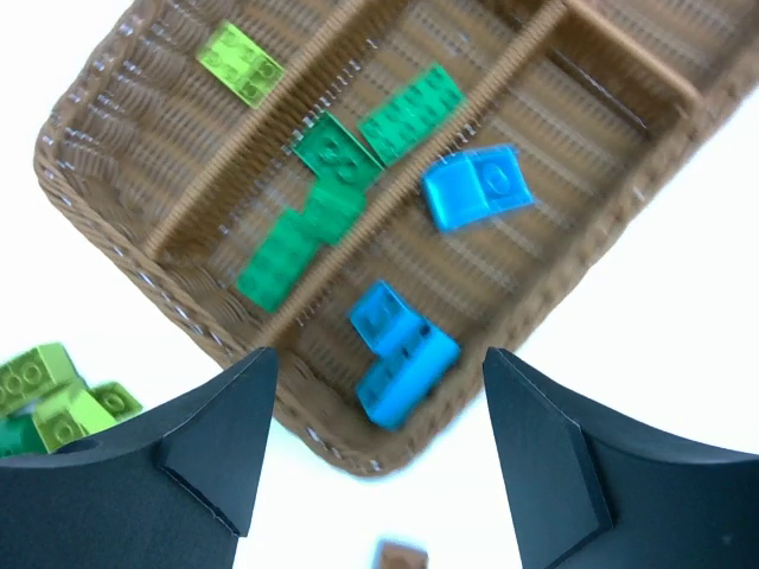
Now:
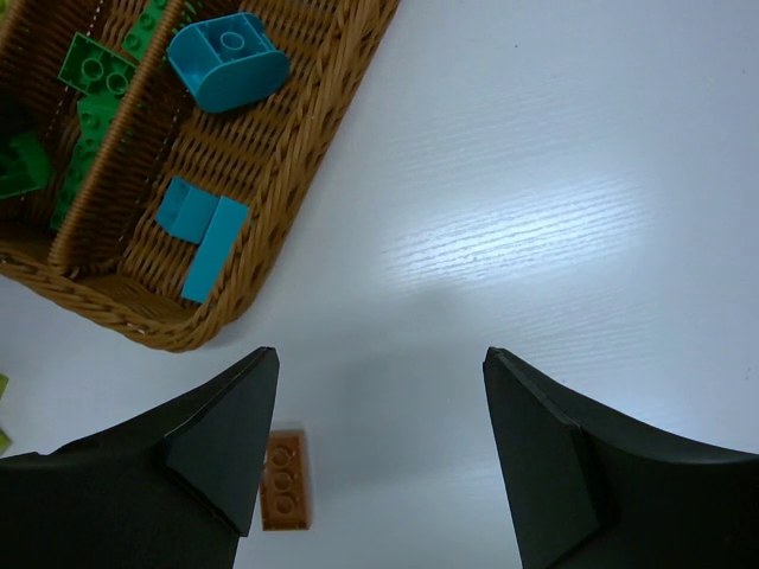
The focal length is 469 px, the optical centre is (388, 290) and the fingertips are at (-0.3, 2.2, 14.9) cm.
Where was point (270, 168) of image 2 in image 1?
[509, 319]
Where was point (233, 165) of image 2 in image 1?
[441, 282]
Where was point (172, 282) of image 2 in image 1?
[344, 379]
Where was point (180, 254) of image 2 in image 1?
[358, 357]
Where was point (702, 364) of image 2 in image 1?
out of view
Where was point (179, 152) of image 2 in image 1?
[386, 249]
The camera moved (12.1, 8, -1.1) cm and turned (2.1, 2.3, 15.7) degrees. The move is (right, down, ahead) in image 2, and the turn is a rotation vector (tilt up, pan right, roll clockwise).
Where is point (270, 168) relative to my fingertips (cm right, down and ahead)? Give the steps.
Same point in image 1: (509, 319)
Lens distortion: small
Corrected for the turn = (509, 319) rotated by (-2.1, -2.3, -15.7) degrees = (495, 305)
Parallax in x = 495 − 270 = 225 px
Pixels from centre = 495 − 388 = 107 px
Depth = (focal length × move right − pixels from centre × move ahead) / parallax = (469 × 12.1 − 107 × (-1.1)) / 225 = (5674.9 − (-117.7)) / 225 = 5792.6 / 225 = 25.7 cm
Right of the camera = (x − centre x) × depth / focal length = (270 − 388) × 25.7 / 469 = -6.5 cm
Down from the camera = (y − centre y) × depth / focal length = (168 − 290) × 25.7 / 469 = -6.7 cm
Offset = (right, down, depth) − fingertips = (-6.5, -6.7, 25.7) − (-0.3, 2.2, 14.9) = (-6.2, -8.9, 10.8) cm
Between the fingers? no
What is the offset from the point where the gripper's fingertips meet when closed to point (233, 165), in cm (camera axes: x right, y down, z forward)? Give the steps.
Same point in image 1: (441, 282)
Lens distortion: small
Corrected for the turn = (441, 282) rotated by (-2.1, -2.3, -15.7) degrees = (420, 288)
Parallax in x = 420 − 233 = 187 px
Pixels from centre = 420 − 388 = 32 px
Depth = (focal length × move right − pixels from centre × move ahead) / parallax = (469 × 12.1 − 32 × (-1.1)) / 187 = (5674.9 − (-35.2)) / 187 = 5710.1 / 187 = 30.5 cm
Right of the camera = (x − centre x) × depth / focal length = (233 − 388) × 30.5 / 469 = -10.1 cm
Down from the camera = (y − centre y) × depth / focal length = (165 − 290) × 30.5 / 469 = -8.1 cm
Offset = (right, down, depth) − fingertips = (-10.1, -8.1, 30.5) − (-0.3, 2.2, 14.9) = (-9.8, -10.3, 15.6) cm
Between the fingers? no
